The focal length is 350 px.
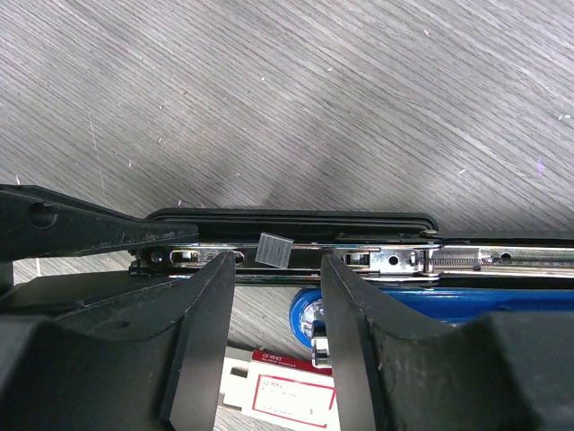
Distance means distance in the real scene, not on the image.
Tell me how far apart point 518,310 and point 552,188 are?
0.195ft

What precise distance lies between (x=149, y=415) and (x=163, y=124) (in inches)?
6.06

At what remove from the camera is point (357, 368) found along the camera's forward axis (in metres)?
0.086

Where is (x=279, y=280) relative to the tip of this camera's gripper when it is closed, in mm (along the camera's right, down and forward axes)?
(1, 11, 15)

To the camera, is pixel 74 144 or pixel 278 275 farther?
pixel 74 144

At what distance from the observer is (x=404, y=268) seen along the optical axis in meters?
0.157

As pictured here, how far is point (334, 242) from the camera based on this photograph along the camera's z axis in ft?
0.521

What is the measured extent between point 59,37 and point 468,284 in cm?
24.0

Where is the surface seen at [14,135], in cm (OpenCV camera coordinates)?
(-15.4, -4.9, 20.1)

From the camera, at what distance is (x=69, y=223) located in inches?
4.53

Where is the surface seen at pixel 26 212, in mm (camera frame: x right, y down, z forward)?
(-75, -2, 102)

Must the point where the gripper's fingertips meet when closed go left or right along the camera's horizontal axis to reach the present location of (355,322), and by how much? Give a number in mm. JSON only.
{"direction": "right", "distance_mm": 20}

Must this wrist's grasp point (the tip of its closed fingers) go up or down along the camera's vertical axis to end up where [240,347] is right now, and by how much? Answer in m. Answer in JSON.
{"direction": "down", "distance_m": 0.057}

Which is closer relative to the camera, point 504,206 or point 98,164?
point 504,206

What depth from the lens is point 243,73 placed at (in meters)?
0.175

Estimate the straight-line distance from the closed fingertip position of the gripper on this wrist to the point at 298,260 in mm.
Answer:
14

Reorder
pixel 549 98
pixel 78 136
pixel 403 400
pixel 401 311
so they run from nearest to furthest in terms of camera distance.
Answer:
1. pixel 403 400
2. pixel 401 311
3. pixel 549 98
4. pixel 78 136

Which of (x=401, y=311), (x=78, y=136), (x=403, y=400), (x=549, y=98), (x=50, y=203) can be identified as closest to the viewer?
(x=403, y=400)

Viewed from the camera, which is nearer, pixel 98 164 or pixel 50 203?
pixel 50 203

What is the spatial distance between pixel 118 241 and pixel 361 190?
0.372 feet

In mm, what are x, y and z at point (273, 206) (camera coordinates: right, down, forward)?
(-4, -7, 186)

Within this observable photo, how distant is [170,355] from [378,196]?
0.133m

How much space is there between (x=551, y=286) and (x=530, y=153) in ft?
0.201

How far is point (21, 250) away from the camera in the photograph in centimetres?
10.2

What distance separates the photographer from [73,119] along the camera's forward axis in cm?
19.3

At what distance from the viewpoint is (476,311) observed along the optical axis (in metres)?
0.159

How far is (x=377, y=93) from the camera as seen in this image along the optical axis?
167 millimetres
